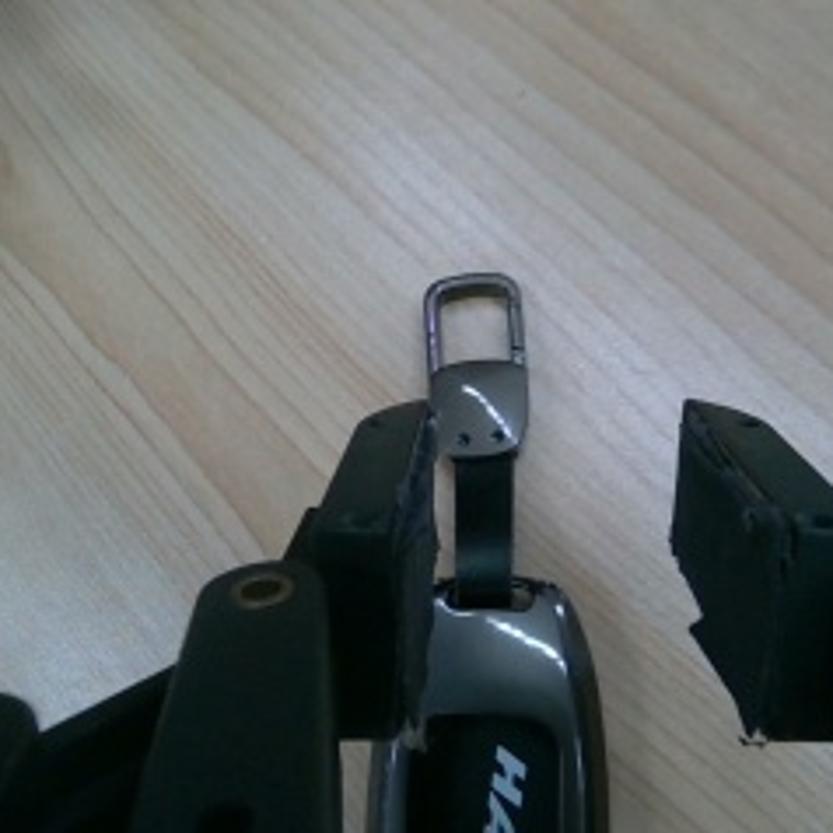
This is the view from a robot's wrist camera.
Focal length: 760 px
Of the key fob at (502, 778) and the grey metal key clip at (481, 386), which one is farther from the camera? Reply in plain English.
Farther: the grey metal key clip
